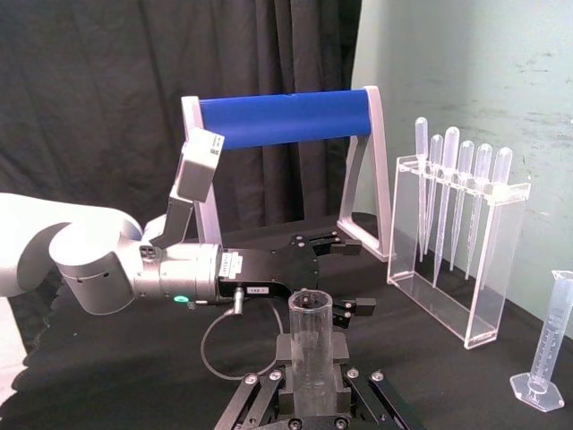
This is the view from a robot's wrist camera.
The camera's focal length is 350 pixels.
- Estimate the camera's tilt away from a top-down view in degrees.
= 68
